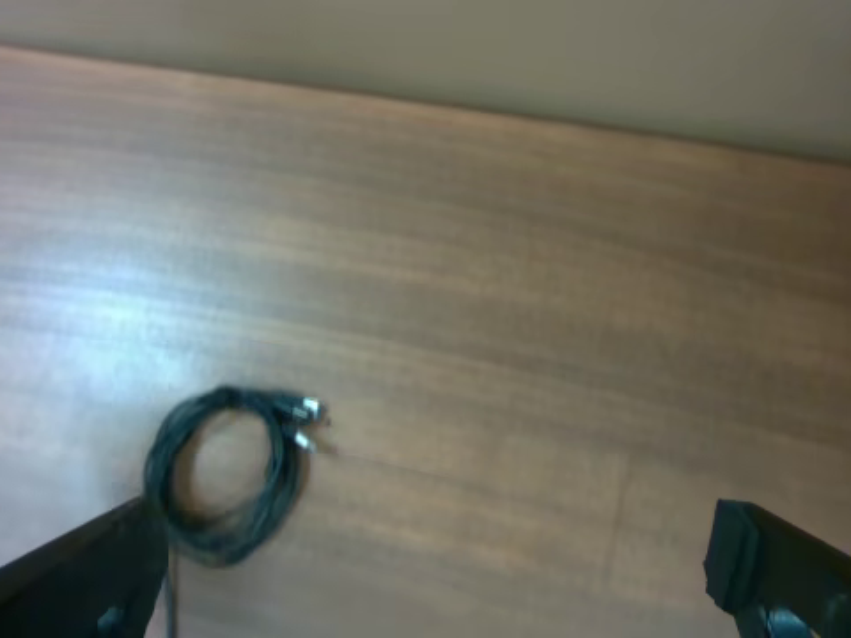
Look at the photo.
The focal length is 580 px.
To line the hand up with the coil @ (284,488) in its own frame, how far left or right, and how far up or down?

left by 126 millimeters and down by 230 millimeters

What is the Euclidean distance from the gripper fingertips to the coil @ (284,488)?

378 millimeters

